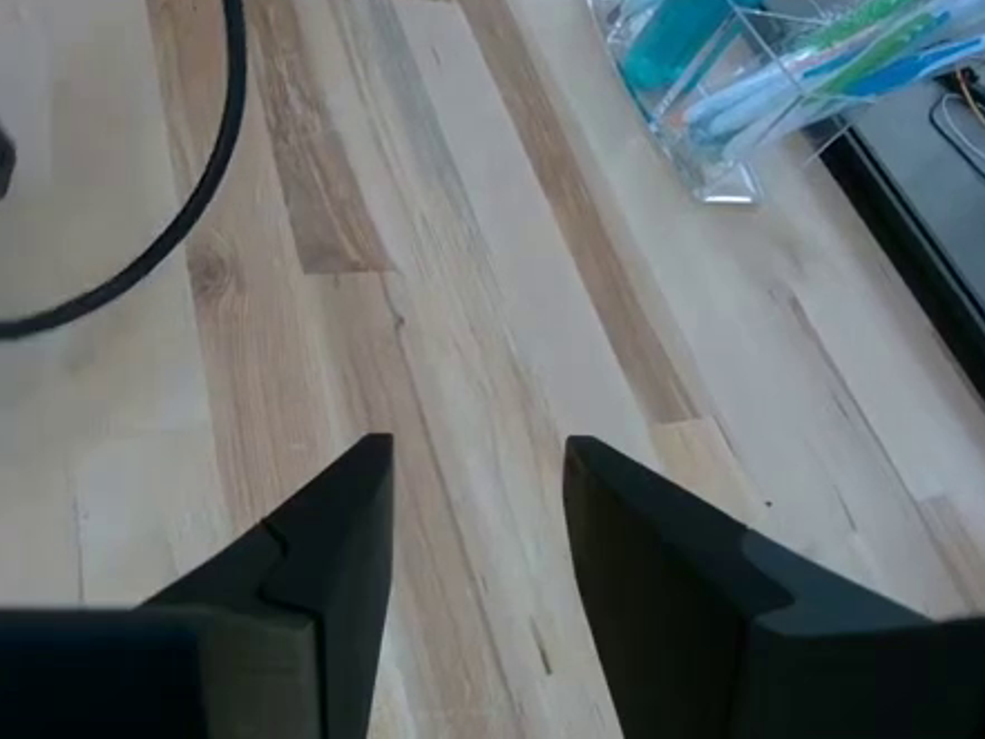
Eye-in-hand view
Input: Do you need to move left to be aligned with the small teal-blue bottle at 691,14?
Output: Nope
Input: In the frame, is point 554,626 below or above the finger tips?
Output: Point 554,626 appears below the finger tips in the frame.
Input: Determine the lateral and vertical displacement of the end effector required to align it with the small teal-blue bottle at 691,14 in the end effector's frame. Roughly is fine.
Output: The gripper should go 0.14 m right and 0.08 m up.
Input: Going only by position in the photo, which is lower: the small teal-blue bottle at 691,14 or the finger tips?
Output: In the photo, the finger tips appear lower than the small teal-blue bottle at 691,14.
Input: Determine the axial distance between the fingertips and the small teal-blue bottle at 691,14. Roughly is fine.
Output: Estimated 0.33 m.
